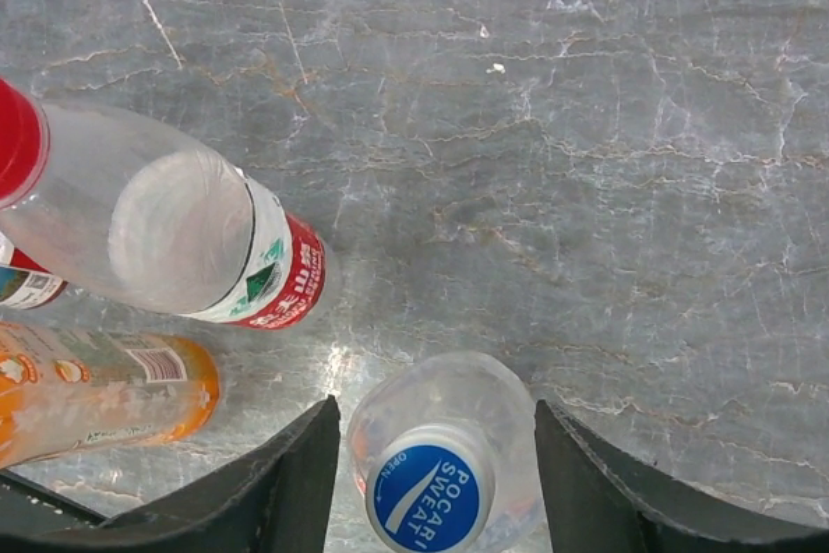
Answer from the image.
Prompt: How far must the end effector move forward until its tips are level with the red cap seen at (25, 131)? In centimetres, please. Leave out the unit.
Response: 3.7

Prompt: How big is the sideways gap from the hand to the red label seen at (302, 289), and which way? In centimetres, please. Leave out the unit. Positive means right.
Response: -6.7

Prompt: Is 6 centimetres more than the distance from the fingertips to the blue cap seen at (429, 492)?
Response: Yes.

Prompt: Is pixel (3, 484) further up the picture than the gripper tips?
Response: No.

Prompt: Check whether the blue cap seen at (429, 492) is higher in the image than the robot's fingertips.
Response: No.

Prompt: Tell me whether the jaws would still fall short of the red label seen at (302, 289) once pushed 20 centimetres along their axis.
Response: No.

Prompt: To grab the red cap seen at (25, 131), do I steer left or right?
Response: left

